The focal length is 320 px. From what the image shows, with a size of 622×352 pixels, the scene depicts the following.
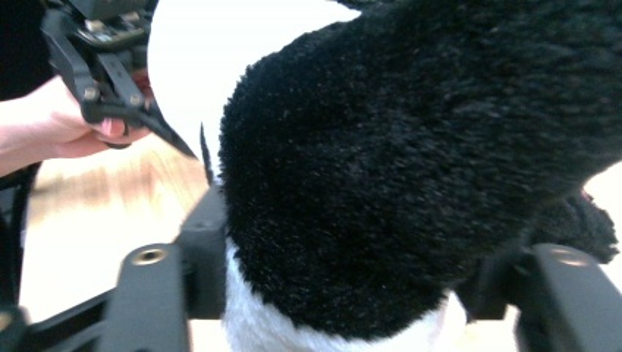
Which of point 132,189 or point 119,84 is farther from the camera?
point 132,189

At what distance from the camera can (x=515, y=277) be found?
0.072m

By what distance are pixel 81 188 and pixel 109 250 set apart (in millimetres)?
104

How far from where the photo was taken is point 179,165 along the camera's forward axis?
0.334m

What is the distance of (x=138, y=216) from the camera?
11.64 inches

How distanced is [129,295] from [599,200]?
300 mm

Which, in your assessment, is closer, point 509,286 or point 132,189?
point 509,286

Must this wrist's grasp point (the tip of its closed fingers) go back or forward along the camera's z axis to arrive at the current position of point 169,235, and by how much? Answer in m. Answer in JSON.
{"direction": "forward", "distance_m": 0.162}

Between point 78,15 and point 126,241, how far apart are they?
17.8 centimetres

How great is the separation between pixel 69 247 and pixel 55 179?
0.114 metres

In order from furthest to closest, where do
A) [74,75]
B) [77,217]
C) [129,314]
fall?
[77,217], [74,75], [129,314]

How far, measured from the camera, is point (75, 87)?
0.599ft

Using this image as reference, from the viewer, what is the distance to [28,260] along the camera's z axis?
28.2 cm

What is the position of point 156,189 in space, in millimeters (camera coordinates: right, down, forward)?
(-152, 13, 315)

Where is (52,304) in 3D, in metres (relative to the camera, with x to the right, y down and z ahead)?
(-0.203, 0.101, 0.249)

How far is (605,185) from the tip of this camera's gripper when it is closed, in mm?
248

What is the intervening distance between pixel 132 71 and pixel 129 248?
14.9 cm

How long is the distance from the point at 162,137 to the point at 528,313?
7.25 inches

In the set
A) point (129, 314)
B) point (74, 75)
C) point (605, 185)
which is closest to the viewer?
point (129, 314)

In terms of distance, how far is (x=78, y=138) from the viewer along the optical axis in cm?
26.1

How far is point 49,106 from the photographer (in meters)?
0.233

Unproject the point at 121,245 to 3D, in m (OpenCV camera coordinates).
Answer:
(-0.165, 0.060, 0.277)

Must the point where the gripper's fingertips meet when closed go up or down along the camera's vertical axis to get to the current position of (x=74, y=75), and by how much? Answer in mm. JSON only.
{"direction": "up", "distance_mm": 67}

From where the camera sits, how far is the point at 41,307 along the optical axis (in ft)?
0.816

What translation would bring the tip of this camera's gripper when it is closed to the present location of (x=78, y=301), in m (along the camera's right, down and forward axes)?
(-0.190, 0.089, 0.134)

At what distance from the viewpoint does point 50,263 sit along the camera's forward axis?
27.7 centimetres

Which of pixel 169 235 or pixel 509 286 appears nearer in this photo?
pixel 509 286
